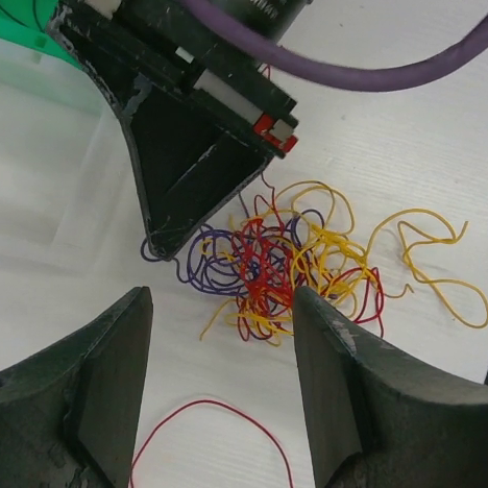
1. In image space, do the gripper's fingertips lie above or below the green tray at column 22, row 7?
Below
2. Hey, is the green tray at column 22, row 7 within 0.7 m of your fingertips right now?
Yes
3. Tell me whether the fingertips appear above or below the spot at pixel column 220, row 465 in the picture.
Above
